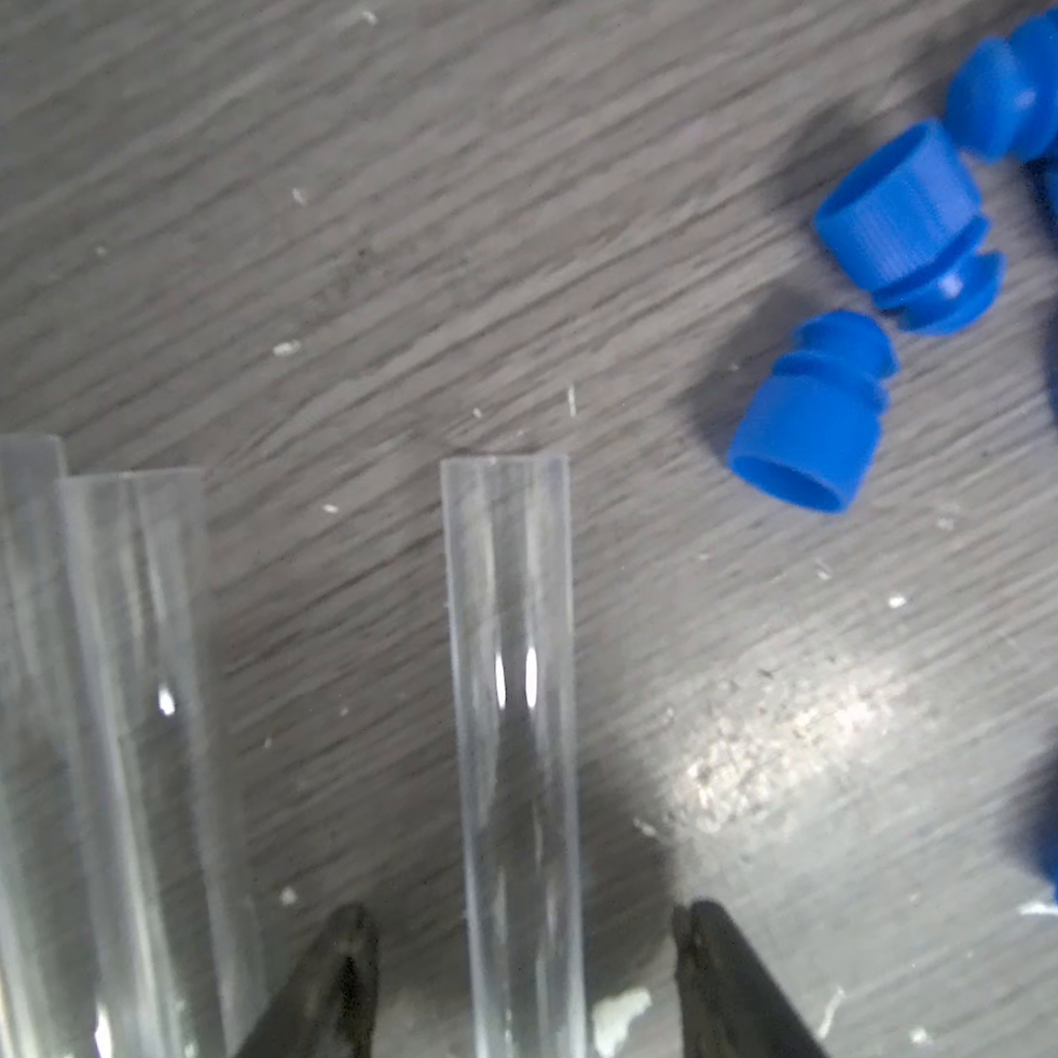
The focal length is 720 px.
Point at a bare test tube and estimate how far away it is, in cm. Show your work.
Position in the image: (505, 496)
Edges: (464, 836), (578, 830)
Span in pixels = sqrt((578 - 464)^2 + (836 - 830)^2) = 114 px
True span ≈ 1.6 cm
Distance from the camera = focal length * true span / span in pixels = 720 * 1.6 / 114 = 10.1 cm
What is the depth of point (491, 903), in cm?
9.9
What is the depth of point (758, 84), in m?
0.089
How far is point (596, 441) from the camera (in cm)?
9.3
